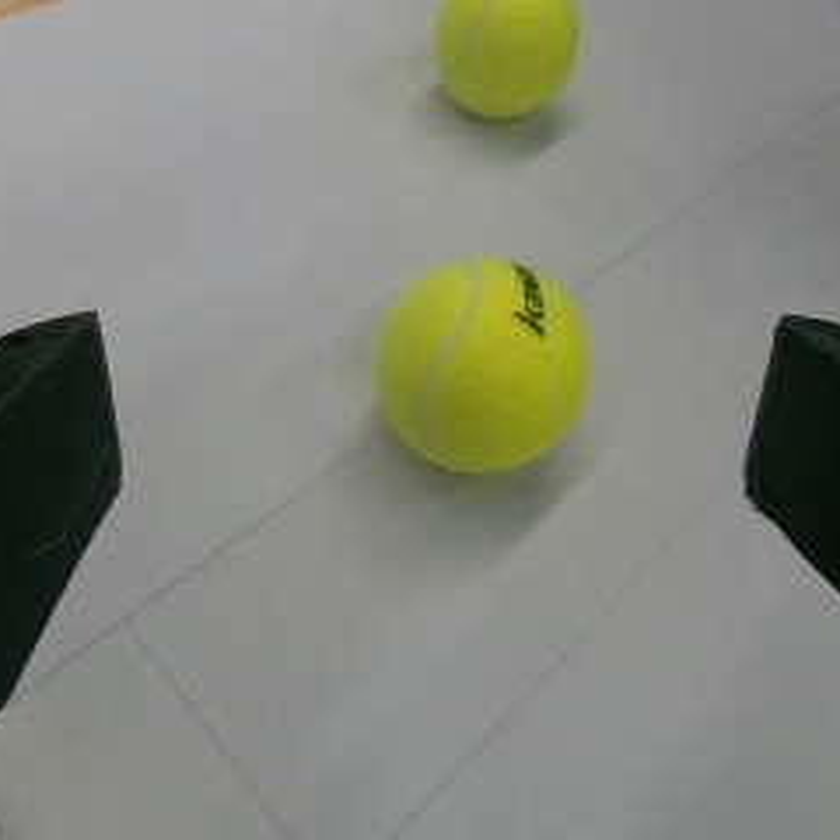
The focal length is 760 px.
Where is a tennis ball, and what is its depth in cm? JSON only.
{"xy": [481, 344], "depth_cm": 21.0}
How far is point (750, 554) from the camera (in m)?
0.251
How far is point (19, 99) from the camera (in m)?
0.340
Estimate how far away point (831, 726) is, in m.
0.222
